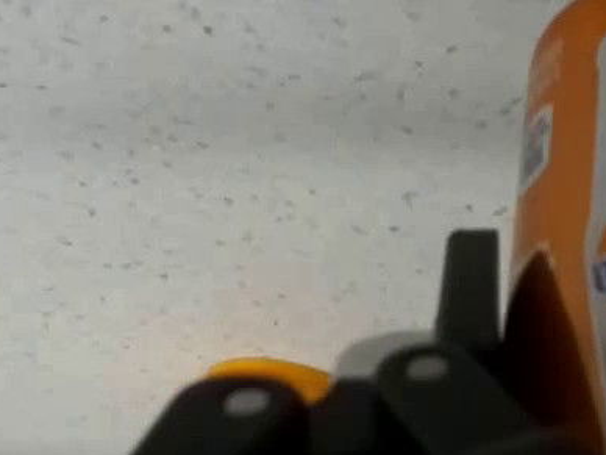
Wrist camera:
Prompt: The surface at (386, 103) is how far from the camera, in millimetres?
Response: 208mm.

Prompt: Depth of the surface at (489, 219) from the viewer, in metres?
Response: 0.229m.

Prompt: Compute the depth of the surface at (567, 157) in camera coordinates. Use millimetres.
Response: 146mm.

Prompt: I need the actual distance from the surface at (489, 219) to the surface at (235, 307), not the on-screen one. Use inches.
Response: 3.5in.

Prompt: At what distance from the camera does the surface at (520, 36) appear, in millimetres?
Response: 183mm.

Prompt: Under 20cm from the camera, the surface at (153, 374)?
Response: No.

